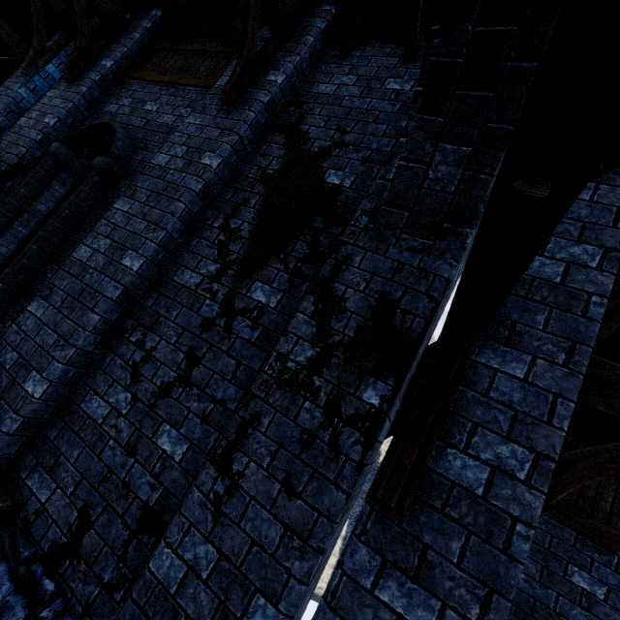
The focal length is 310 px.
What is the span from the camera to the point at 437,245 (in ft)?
8.03

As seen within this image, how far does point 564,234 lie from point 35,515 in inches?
193

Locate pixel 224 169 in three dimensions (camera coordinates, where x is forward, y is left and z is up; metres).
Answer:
(3.77, 1.04, 1.71)

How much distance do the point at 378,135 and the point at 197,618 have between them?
4.45m

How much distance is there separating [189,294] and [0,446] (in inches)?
84.1

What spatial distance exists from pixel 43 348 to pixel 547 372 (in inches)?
171

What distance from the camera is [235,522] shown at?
2.04 m

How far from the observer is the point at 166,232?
135 inches

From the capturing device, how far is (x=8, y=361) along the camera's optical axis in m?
3.18

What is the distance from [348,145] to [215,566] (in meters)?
4.02

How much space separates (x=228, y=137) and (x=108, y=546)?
4.23 meters

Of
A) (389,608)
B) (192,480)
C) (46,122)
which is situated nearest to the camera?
(389,608)

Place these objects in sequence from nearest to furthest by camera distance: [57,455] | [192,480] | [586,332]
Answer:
[586,332] → [192,480] → [57,455]

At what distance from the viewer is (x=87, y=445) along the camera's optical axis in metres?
2.89

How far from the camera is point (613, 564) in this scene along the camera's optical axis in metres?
3.79

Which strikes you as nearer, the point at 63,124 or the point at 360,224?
the point at 360,224

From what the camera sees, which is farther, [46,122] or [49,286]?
[46,122]

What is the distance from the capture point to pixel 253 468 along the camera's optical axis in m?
2.15

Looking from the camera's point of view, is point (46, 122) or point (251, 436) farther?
point (46, 122)

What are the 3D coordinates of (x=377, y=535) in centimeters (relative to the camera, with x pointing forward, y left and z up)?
(182, -40, -132)

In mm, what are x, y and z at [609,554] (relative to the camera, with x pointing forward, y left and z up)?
(3834, -3708, -3025)

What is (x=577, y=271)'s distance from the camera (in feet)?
6.97

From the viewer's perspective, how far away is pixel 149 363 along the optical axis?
3076 mm
